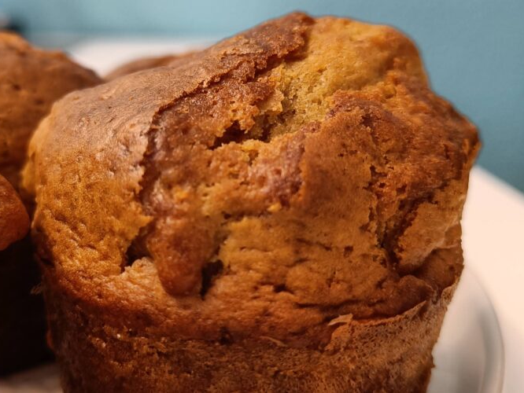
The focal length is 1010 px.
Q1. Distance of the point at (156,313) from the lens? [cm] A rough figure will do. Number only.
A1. 16

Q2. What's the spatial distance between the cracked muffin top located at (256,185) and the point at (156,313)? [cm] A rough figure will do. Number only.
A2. 3

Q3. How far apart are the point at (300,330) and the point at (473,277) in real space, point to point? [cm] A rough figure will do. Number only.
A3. 8

